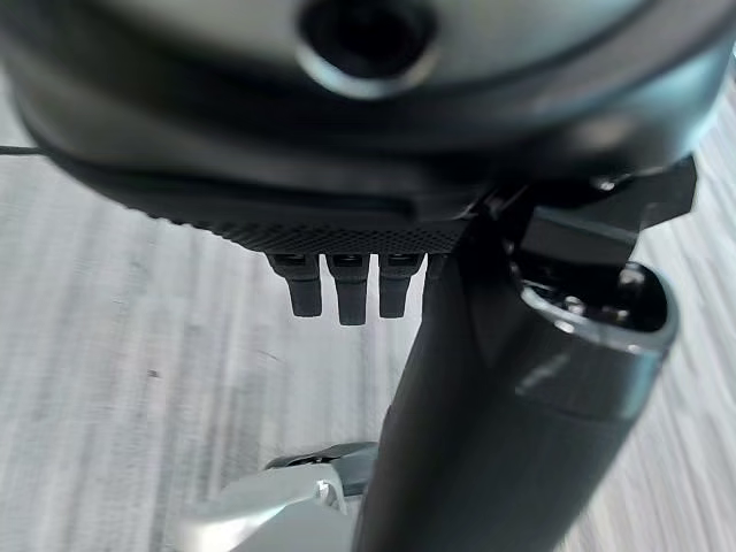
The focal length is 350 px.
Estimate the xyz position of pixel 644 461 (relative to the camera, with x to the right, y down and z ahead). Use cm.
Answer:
(55.6, 36.8, 74.6)

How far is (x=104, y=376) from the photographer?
53.5 centimetres

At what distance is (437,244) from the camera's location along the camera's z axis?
3.16 inches

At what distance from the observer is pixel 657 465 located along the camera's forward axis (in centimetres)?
75.2

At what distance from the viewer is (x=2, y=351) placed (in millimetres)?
511

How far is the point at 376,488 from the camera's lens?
0.295 ft

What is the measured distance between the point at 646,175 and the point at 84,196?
2.586ft

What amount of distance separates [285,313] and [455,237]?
1.920 ft

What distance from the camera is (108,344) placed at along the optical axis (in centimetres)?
54.8

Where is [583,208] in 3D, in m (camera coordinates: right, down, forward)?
(0.033, -0.014, 0.059)

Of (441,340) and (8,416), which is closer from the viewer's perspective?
(441,340)

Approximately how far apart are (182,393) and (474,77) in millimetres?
637

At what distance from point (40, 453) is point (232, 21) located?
0.70 meters

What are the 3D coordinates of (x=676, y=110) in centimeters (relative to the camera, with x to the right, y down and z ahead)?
(4.1, -2.5, 4.9)

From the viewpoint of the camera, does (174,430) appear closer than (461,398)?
No

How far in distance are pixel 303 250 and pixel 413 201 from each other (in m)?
0.04

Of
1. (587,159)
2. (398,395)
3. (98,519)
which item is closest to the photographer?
(587,159)

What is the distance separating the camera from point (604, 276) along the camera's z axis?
0.06 m

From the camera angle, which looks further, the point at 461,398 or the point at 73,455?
the point at 73,455

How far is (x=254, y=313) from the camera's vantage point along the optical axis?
2.013ft

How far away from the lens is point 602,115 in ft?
0.16

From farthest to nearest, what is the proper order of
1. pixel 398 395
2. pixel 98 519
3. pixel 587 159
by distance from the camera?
pixel 98 519 > pixel 398 395 > pixel 587 159

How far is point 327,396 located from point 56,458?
0.39m
